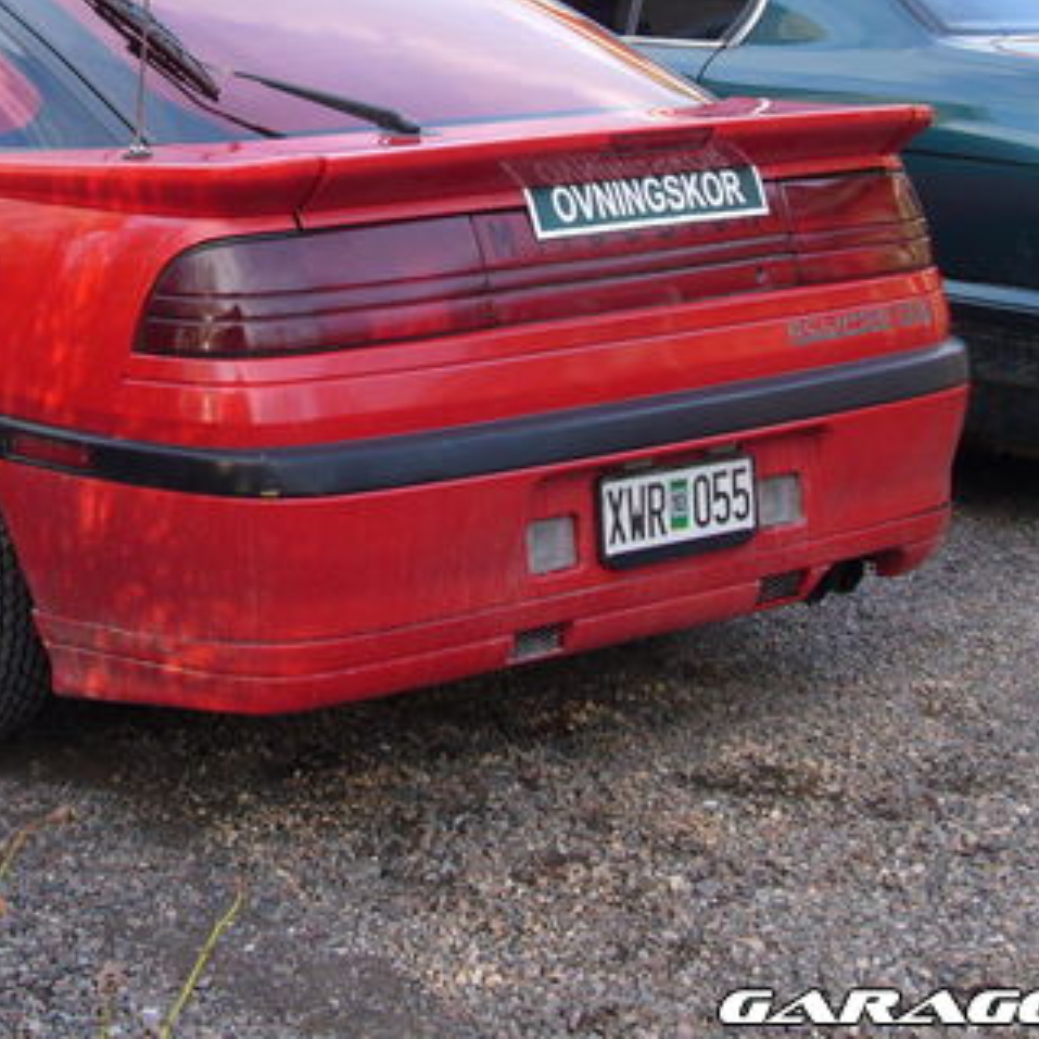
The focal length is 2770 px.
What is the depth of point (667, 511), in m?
4.06
